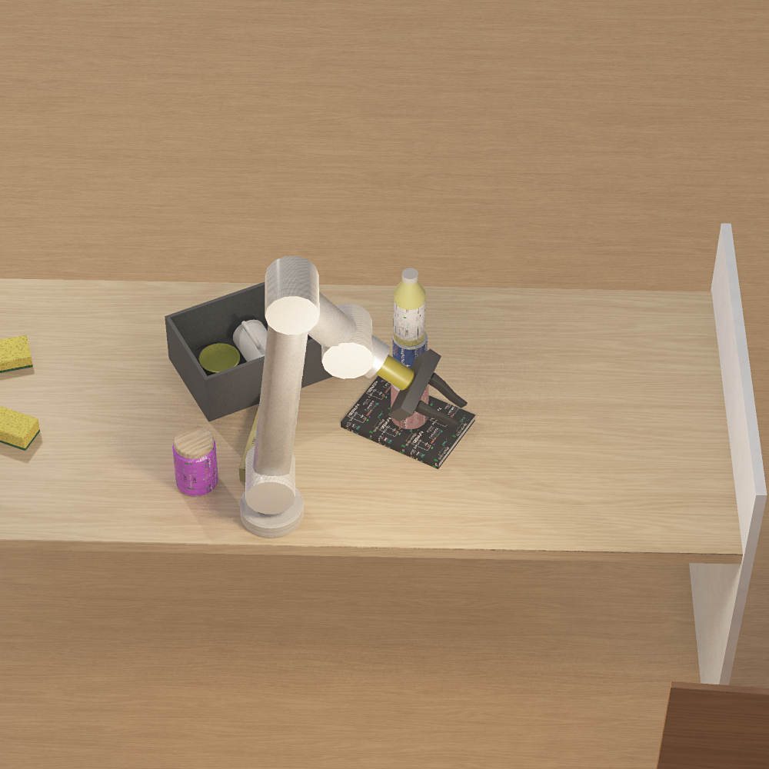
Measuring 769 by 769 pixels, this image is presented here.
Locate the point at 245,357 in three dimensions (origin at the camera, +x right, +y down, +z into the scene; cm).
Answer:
(-28.1, -5.4, 436.8)

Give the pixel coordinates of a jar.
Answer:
(194,461)

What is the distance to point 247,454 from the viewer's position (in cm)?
407.2

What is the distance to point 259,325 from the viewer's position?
4.389 metres

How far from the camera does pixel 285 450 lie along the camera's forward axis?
3956 millimetres

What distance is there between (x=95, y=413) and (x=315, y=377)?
17.56 inches

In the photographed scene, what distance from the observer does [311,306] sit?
144.31 inches

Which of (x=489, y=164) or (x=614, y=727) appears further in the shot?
(x=489, y=164)

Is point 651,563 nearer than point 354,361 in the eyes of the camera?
No

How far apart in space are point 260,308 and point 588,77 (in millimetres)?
1948

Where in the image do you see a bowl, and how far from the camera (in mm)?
[219, 357], 4409 mm

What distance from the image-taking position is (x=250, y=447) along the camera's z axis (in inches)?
165.23

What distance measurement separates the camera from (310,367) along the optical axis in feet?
14.213

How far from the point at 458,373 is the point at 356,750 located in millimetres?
818

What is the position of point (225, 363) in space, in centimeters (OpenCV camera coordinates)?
(-32.3, -4.3, 439.9)

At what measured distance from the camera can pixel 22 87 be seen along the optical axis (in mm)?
6012

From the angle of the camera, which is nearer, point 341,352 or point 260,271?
point 341,352

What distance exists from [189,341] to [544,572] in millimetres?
1002

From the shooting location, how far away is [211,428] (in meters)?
4.283
